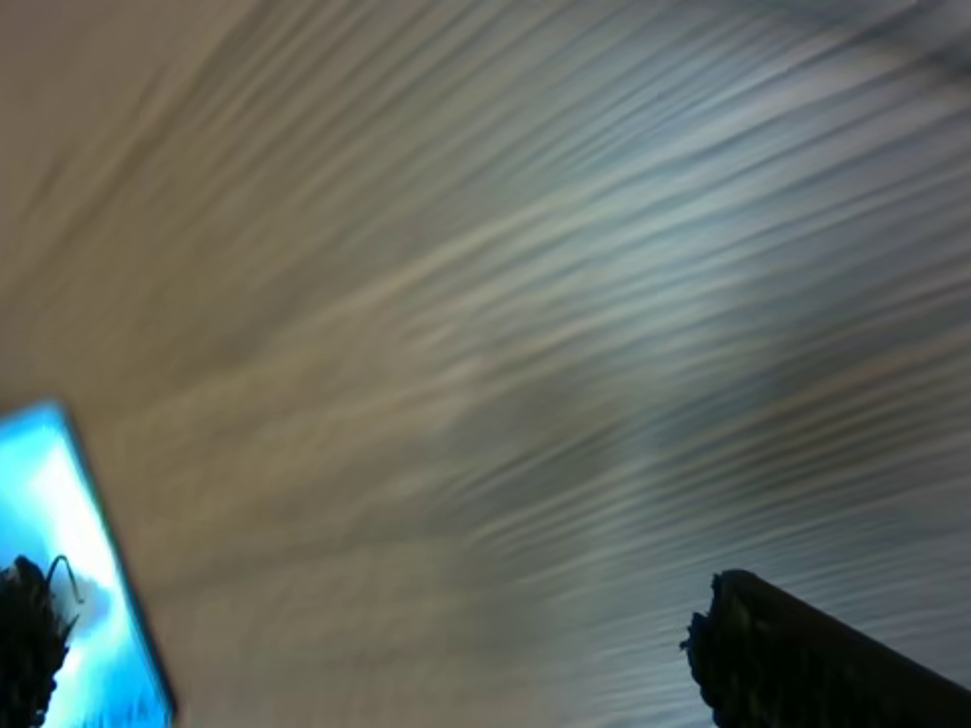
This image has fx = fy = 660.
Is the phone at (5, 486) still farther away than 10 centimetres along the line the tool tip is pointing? yes
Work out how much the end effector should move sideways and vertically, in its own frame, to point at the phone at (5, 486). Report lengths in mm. left by 197, then down by 122
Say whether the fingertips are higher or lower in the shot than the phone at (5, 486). lower
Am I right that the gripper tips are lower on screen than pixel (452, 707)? no
